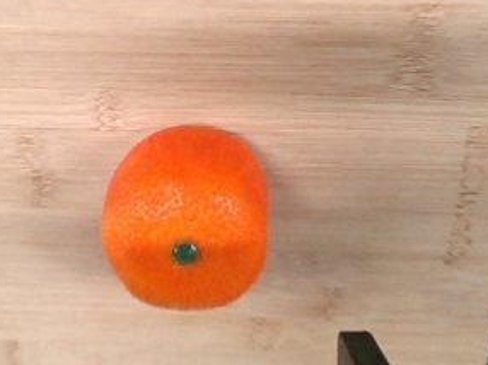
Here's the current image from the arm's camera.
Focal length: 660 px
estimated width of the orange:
6 cm
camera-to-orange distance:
24 cm
